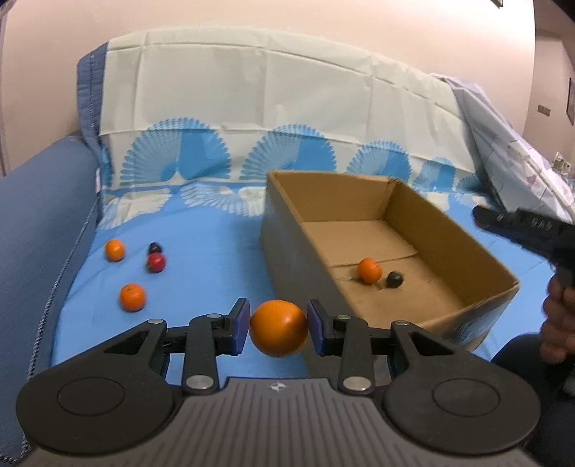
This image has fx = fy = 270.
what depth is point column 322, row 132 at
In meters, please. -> 0.679
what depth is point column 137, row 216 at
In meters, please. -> 0.504
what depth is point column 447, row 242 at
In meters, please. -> 0.401
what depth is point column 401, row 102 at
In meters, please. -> 0.718
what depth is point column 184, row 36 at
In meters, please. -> 0.473
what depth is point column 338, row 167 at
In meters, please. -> 0.738
